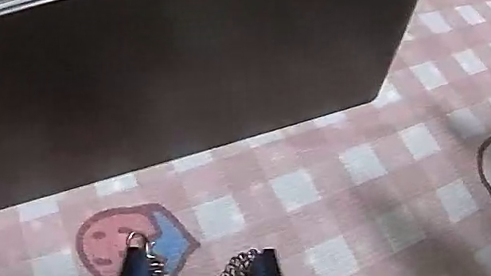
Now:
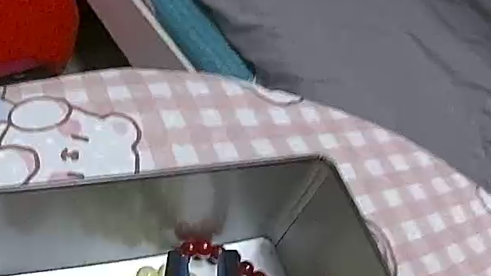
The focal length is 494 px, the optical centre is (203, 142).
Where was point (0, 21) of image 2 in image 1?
out of view
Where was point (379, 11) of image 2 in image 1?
out of view
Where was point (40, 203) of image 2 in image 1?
out of view
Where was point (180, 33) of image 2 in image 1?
out of view
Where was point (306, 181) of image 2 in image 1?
out of view
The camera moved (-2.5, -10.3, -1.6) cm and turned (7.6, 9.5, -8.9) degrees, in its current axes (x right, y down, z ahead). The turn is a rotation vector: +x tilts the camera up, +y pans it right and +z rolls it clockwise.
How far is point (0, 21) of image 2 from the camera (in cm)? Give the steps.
In image 1: out of view, so can't triangulate
Depth ≈ 99.0 cm
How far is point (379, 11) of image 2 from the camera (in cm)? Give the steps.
In image 1: out of view, so can't triangulate
Depth ≈ 88.4 cm
